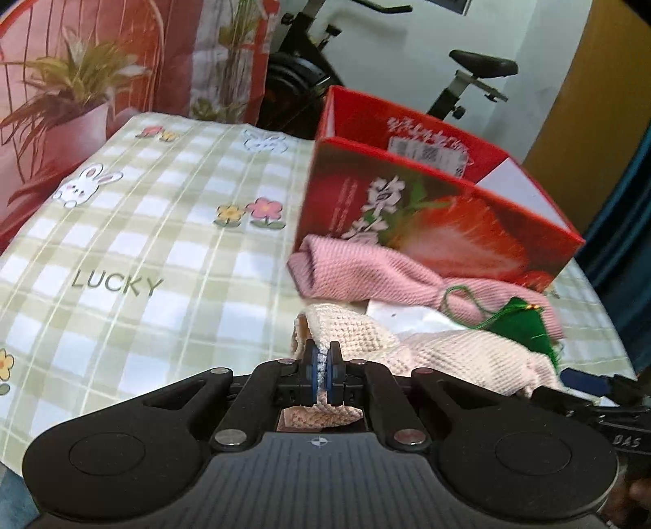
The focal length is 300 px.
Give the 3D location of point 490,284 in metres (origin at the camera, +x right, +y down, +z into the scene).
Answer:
(0.176, 0.009, 0.283)

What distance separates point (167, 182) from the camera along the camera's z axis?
1.086ft

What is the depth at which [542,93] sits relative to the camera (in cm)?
66.6

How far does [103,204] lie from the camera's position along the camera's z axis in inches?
11.04

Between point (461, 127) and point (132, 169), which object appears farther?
point (461, 127)

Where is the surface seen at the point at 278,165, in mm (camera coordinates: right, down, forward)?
(-60, -159, 417)

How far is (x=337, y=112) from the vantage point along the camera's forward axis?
38.5 centimetres

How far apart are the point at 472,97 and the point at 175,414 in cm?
144.9

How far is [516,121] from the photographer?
0.834 meters

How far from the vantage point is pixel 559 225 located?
0.280m

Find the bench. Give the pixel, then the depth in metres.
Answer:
(134, 261), 0.245 metres

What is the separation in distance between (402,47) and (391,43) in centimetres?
5.1

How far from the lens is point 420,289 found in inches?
10.42

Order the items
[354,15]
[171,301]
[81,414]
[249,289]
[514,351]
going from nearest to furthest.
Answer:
[81,414], [514,351], [171,301], [249,289], [354,15]

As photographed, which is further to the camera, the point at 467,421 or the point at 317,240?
the point at 317,240

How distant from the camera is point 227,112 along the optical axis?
78.6 cm

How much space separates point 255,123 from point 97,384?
3.381ft

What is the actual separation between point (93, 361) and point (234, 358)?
11.2cm
